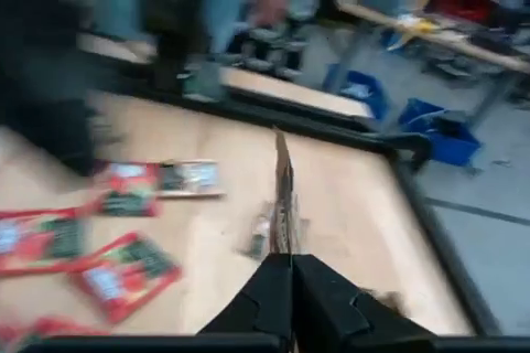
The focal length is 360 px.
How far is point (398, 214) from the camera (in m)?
0.482
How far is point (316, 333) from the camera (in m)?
0.075
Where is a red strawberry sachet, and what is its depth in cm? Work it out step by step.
Position in the image: (131, 270)
Edges: (93, 298), (158, 247)
Size in the image = √((158 - 93)² + (298 - 247)²) = 83 px
Physical size ≈ 7.1 cm
Distance from the camera = focal length × physical size / size in the image = 360 × 7.1 / 83 = 30.8 cm
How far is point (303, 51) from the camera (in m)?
2.038
